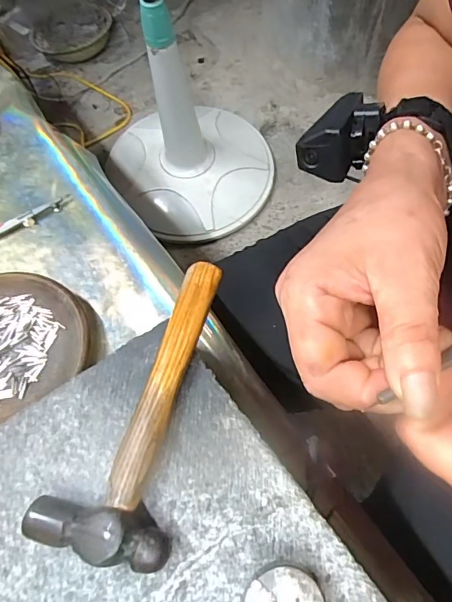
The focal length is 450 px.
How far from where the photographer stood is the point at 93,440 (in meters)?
0.243

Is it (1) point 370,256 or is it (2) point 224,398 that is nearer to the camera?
(1) point 370,256

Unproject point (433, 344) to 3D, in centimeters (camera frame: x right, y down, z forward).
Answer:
(7.6, 1.6, 15.7)

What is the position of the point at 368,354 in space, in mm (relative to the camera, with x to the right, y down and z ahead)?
(65, 24, 199)

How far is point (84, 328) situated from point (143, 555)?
15.6 cm

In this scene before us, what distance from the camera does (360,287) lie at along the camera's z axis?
18.0 centimetres

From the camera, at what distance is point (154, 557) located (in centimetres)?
20.3

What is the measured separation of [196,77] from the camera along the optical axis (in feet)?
3.846

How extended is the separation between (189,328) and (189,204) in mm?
747

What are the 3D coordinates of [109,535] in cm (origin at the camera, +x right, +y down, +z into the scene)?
(-4.8, 10.0, 20.4)

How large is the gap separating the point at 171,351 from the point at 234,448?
60 mm

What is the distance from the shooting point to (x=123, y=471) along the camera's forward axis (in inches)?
8.67

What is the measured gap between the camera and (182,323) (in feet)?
0.818

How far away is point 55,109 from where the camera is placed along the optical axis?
1.117 meters

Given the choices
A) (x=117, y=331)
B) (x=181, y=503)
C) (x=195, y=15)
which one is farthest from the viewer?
(x=195, y=15)

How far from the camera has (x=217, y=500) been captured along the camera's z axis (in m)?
0.225

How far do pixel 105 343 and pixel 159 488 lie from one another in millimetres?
124

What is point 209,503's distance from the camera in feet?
0.739

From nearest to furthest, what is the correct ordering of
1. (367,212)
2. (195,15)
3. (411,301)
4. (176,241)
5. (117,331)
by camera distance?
(411,301) < (367,212) < (117,331) < (176,241) < (195,15)

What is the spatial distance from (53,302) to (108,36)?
1172 mm

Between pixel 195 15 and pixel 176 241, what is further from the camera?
pixel 195 15

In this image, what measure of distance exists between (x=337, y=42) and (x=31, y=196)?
0.834m
